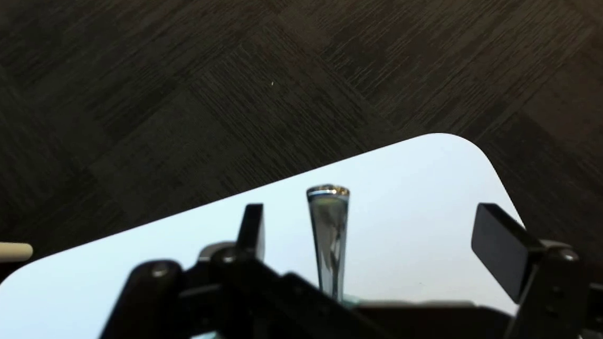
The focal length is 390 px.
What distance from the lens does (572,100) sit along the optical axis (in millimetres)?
1061

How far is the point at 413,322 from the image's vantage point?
0.09m

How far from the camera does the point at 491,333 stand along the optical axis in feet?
0.28

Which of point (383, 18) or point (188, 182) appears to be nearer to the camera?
point (188, 182)

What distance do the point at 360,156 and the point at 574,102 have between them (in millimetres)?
1053

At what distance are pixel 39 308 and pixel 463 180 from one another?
29.5 cm

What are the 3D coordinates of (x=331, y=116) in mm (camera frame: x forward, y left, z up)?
(1007, -76, 138)

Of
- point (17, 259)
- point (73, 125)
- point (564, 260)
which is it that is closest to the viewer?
point (564, 260)

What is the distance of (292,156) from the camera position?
97.2 cm

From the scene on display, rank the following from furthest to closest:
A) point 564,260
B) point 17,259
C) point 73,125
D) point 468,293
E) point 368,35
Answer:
point 368,35, point 73,125, point 17,259, point 468,293, point 564,260

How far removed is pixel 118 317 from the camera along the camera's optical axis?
0.292 ft

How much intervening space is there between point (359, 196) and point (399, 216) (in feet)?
0.10

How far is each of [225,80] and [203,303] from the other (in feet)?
3.16

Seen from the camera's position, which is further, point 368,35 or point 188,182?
point 368,35

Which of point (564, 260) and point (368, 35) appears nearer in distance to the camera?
point (564, 260)

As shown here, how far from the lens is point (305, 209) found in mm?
274

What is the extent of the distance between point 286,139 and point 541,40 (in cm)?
77.6

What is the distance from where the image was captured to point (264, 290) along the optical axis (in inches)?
3.62

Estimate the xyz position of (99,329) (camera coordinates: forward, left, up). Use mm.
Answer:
(243, 128, -101)

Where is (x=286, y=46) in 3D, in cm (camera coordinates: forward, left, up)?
(105.6, 4.0, 33.5)

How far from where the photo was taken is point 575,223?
0.97m

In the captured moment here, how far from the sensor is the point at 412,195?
272mm

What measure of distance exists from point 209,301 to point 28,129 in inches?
42.59
